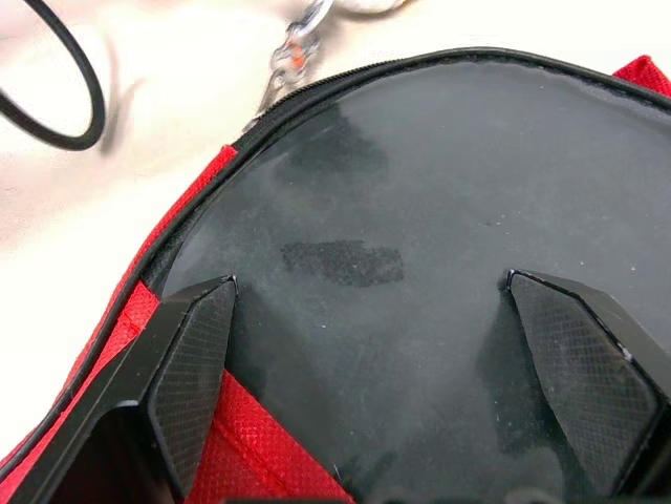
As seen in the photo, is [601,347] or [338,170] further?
[338,170]

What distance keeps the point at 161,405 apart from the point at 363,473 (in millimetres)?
47

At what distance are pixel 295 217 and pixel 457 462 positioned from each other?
71 mm

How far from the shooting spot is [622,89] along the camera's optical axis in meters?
0.131

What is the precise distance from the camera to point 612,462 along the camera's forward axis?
0.217 ft

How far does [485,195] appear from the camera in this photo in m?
0.116

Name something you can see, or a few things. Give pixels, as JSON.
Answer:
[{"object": "short metal chain", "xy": [293, 53]}]

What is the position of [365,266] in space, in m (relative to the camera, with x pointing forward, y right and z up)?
(0.108, 0.009, -0.004)

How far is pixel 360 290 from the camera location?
105mm

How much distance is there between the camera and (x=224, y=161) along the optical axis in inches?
4.74

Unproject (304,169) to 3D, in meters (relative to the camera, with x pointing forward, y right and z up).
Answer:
(0.120, -0.008, 0.024)

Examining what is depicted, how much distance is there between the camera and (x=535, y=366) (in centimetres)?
8.9

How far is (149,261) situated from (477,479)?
0.300ft

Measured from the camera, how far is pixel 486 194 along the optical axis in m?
0.116

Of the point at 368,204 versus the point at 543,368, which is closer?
the point at 543,368

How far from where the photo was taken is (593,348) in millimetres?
70
